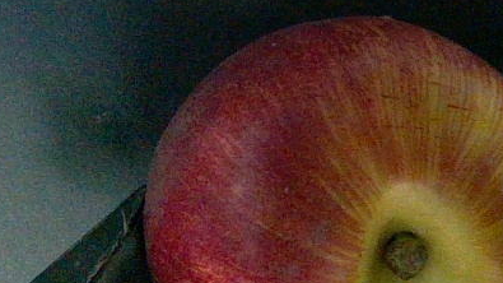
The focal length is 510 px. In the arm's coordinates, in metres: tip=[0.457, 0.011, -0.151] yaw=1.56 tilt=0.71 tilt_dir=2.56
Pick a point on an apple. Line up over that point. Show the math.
Apple: at (355, 216)
Going straight down, the gripper lands at: (350, 206)
Error right in the picture ≈ -0.013 m
Error up in the picture ≈ 0.003 m
Picture right, in the arm's axes = (cos(yaw), sin(yaw)) = (cos(1.56), sin(1.56)) = (0.011, 1.000)
Picture up, in the arm's axes = (-sin(yaw), cos(yaw)) = (-1.000, 0.011)
Move = error right · picture right + error up · picture up = -0.013 · (0.011, 1.000) + 0.003 · (-1.000, 0.011) = (-0.003, -0.013) m
New position = tip + move = (0.457, 0.011) + (-0.003, -0.013) = (0.454, -0.002) m
Length of the move = √((-0.003)² + (-0.013)²) = 0.013 m
Lined up before the move (within 0.02 m)? 0.013 < 0.02, so yes
